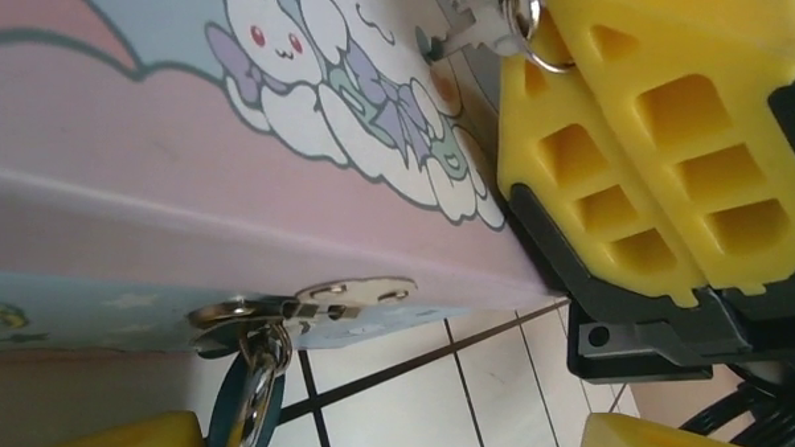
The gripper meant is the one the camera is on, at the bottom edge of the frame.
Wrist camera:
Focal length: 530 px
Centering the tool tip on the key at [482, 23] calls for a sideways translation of 1.4 centimeters right.
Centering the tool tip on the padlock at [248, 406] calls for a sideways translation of 2.3 centimeters left.
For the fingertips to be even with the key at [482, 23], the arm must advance 2.1 centimeters.
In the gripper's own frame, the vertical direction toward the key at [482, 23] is up.
